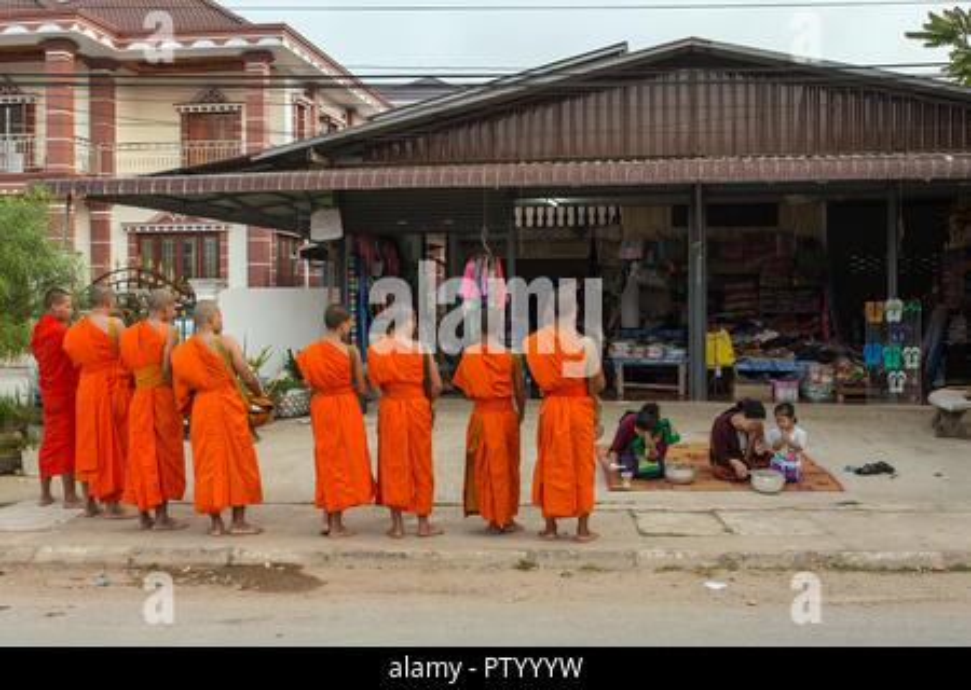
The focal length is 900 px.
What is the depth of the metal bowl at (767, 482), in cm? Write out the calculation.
Opposite edges: (749, 481), (785, 481)
Actual size ≈ 32.1 cm
Apparent size = 785 - 749 = 36 px
Distance = focal length × actual size / apparent size = 900 × 32.1 / 36 = 802.5 cm
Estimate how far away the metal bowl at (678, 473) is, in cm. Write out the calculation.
Opposite edges: (665, 473), (695, 473)
Actual size ≈ 28.7 cm
Apparent size = 695 - 665 = 30 px
Distance = focal length × actual size / apparent size = 900 × 28.7 / 30 = 861.0 cm
